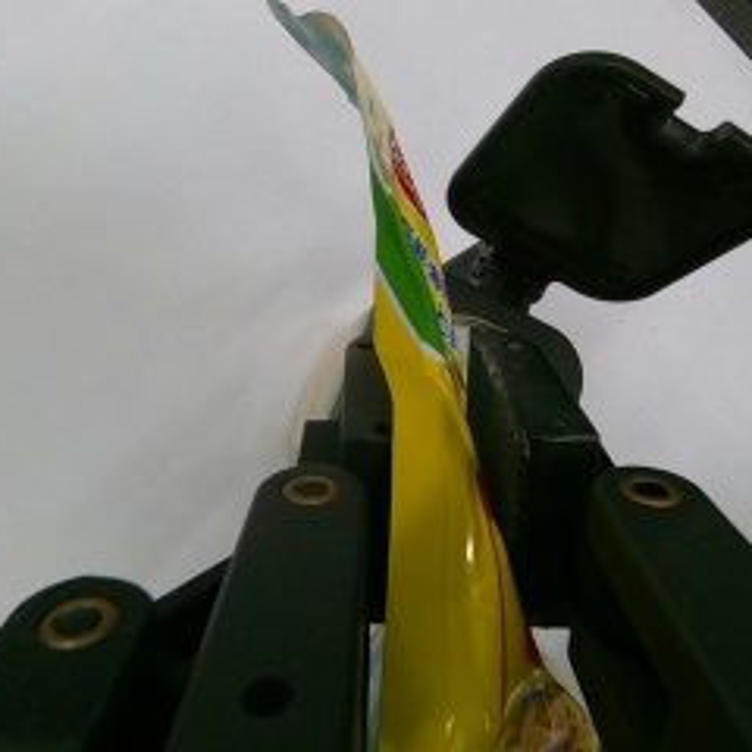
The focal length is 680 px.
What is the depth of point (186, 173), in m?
0.280
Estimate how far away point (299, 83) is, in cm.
30.1
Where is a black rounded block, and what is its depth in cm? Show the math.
Location: (615, 173)
Endpoints: (501, 113), (719, 256)
Size in the image = √((719 − 501)² + (256 − 113)²) = 261 px
Real size ≈ 7.2 cm
Depth = focal length × real size ÷ size in the image = 680 × 7.2 ÷ 261 = 18.8 cm
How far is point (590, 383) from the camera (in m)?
0.324
